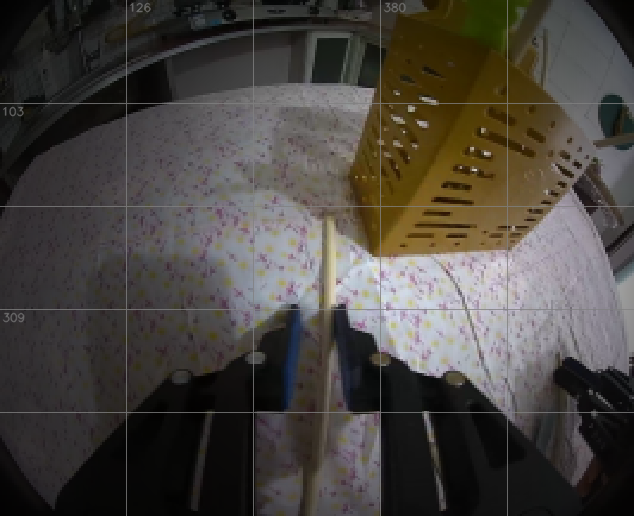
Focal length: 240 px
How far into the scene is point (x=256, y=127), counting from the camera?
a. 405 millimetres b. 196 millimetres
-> b
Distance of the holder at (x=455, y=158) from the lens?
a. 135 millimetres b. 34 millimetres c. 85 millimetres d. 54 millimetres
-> c
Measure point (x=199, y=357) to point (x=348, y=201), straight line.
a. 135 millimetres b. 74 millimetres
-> a
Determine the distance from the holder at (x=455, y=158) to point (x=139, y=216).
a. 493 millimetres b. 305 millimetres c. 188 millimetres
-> c
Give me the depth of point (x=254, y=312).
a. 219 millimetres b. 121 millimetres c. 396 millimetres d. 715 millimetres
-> b
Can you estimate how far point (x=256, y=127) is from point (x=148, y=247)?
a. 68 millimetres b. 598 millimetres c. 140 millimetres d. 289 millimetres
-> c
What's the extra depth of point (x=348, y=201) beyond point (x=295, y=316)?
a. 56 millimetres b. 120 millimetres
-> a
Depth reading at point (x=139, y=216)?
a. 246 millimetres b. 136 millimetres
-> b
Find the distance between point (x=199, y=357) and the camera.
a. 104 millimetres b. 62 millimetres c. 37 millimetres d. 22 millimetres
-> a
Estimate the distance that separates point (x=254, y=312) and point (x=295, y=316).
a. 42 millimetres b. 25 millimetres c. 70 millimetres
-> b
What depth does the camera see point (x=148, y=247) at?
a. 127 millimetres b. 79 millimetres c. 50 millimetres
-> a
